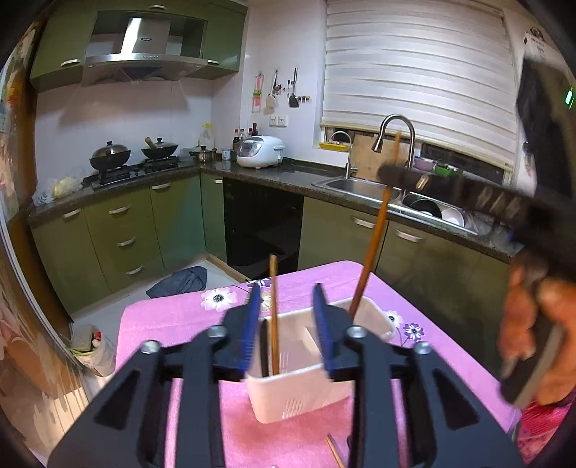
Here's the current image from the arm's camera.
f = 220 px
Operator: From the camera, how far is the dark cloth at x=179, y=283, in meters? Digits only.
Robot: 1.487
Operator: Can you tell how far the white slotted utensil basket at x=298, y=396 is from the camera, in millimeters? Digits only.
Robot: 173
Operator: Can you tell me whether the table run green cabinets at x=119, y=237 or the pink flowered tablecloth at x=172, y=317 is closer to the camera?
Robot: pink flowered tablecloth
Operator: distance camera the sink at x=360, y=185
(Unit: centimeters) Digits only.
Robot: 114.1
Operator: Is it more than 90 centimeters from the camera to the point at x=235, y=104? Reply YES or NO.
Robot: YES
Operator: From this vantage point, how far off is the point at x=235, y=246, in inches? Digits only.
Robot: 58.4
